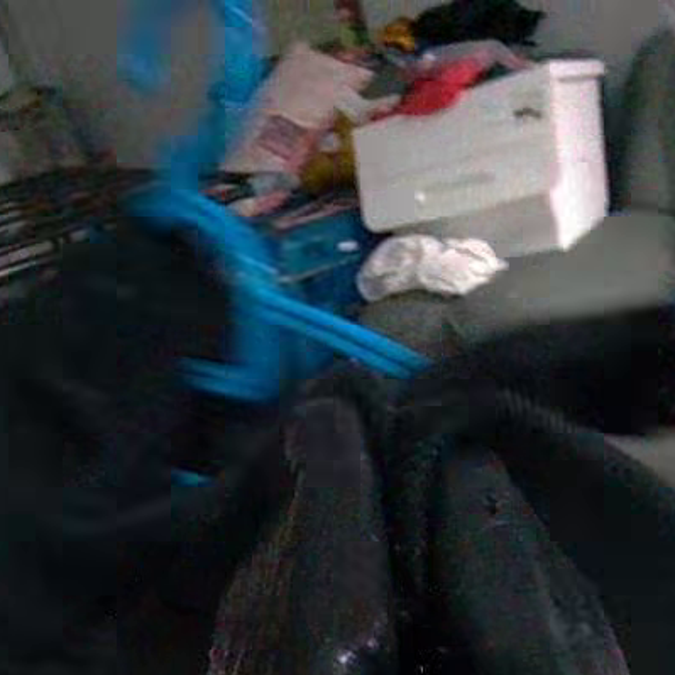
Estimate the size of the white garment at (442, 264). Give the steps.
Actual span ≈ 23.5 cm
Edge pixels: (363, 269), (503, 261)
Span in pixels = sqrt((503 - 363)^2 + (269 - 261)^2) = 140 px
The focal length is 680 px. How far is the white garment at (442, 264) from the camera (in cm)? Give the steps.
Distance = focal length * actual span / span in pixels = 680 * 23.5 / 140 = 114.1 cm
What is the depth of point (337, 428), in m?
0.081
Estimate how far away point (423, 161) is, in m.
1.140
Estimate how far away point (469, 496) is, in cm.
7.1
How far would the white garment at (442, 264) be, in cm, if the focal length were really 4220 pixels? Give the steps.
Distance = focal length * actual span / span in pixels = 4220 * 23.5 / 140 = 708.4 cm
